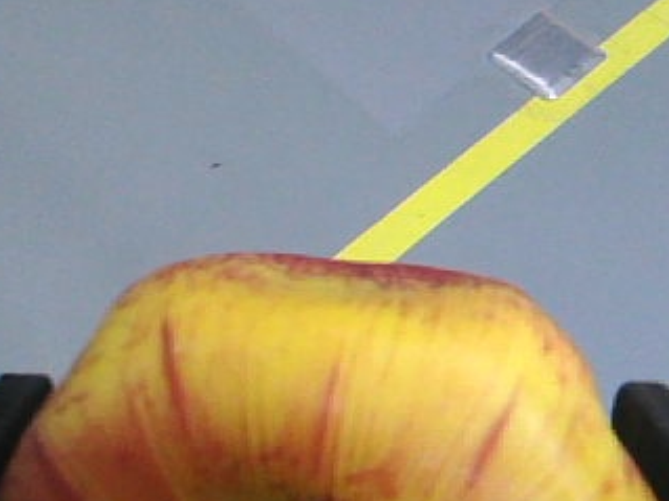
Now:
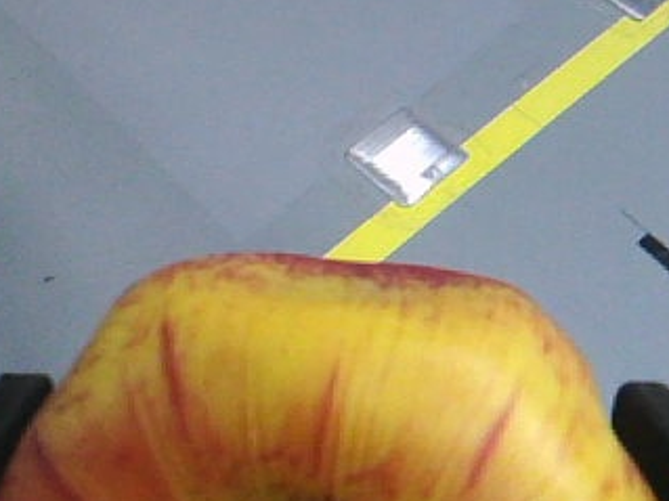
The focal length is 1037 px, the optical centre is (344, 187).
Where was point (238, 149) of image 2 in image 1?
[385, 50]
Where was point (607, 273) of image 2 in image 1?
out of view
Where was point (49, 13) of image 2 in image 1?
out of view
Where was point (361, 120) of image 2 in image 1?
[501, 24]
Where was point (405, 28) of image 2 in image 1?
out of view
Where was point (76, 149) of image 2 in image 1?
[231, 49]
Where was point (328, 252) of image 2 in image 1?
[479, 140]
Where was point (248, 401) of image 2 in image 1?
moved
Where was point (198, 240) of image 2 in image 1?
[354, 129]
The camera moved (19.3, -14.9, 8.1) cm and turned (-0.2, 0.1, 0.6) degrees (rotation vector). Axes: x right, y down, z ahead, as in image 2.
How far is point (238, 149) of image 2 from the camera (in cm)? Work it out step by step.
Same point in image 1: (385, 50)
Lens distortion: small
Without the rotation = (385, 50) rotated by (0.2, -0.1, -0.6) degrees = (382, 46)
Disparity in x = 382 - 238 = 144 px
Pixels from centre = 382 - 344 = 38 px
Depth = (focal length * move right - pixels from centre * move ahead) / disparity = (1037 * 19.3 - 38 * 8.1) / 144 = (20014.1 - 307.8) / 144 = 19706.3 / 144 = 136.8 cm
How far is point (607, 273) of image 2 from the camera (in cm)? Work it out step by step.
Same point in image 1: out of view, so can't triangulate
Estimated depth ≈ 124.1 cm
